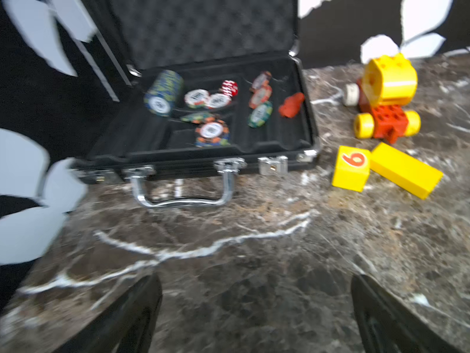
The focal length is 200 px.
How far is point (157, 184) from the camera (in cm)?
23.9
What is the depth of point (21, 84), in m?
0.233
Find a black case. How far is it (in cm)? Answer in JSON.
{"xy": [217, 41], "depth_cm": 31.9}
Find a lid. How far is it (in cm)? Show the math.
Position in the image: (172, 32)
Edge pixels: (121, 34), (297, 34)
Span in pixels = 297 - 121 = 176 px
Physical span: about 28.5 cm
Distance = focal length * physical span / span in pixels = 200 * 28.5 / 176 = 32.4 cm
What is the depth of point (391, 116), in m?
0.217
